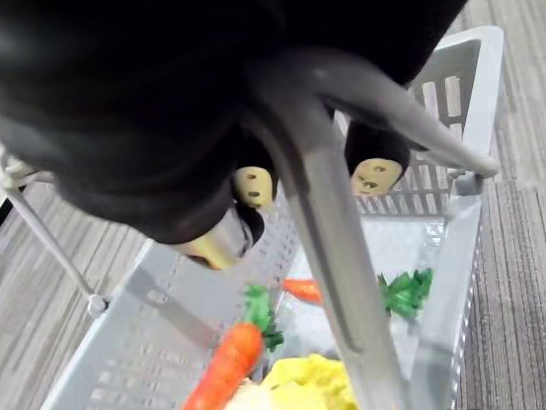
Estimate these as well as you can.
the basket at [119, 383] depth from viewpoint: 23.6 cm
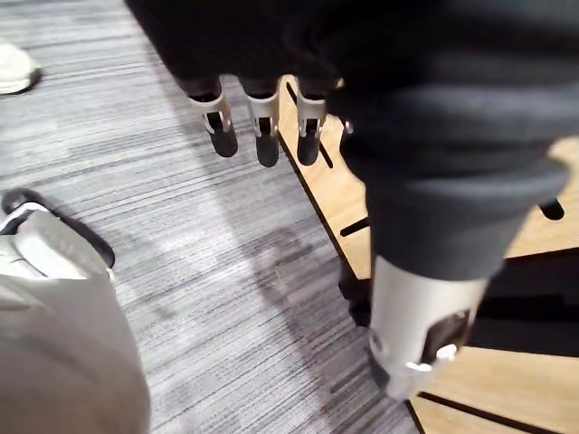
the stand at [326, 181] depth from viewpoint: 51.9 cm
